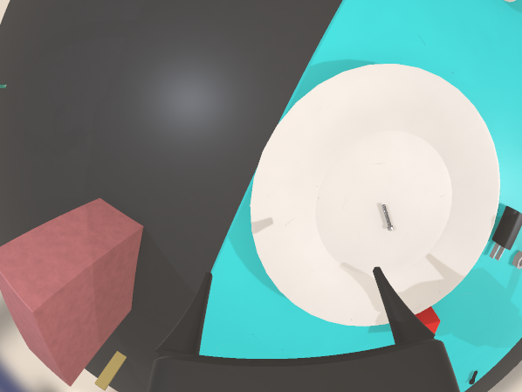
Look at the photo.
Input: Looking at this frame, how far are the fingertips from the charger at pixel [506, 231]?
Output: 21.8 cm
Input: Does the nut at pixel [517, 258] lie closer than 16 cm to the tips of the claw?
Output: no
